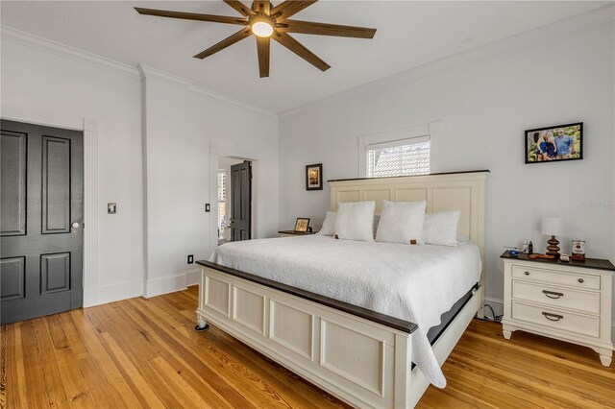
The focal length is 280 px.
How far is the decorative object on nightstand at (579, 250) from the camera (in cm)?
241.0
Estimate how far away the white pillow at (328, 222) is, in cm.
379.0
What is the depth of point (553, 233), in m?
2.45
